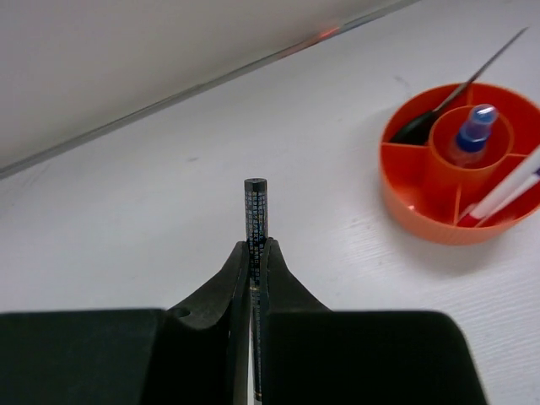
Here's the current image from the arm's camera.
**Camera distance of the point at (428, 95) (centimeters)?**
roughly 33 centimeters

**Please tell me the depth of the point at (78, 307) as seen from the camera. I need it in centimeters.**
roughly 48 centimeters

**Give me the range from the camera to the point at (351, 20). I need it in centimeters.**
roughly 52 centimeters

**If I'm looking through this camera, how far away is the point at (457, 97) (centimeters)?**
roughly 32 centimeters

**For the point at (283, 267) and the point at (523, 129), which is farther from the camera?**
the point at (523, 129)

**Distance of the point at (457, 97) relative to the point at (78, 307) (centimeters)?**
roughly 55 centimeters

**please estimate depth for the point at (474, 235)
I need it in centimeters.**
roughly 29 centimeters

**Between the point at (351, 20) and the point at (283, 267), what's the distance (centimeters)?**
roughly 53 centimeters

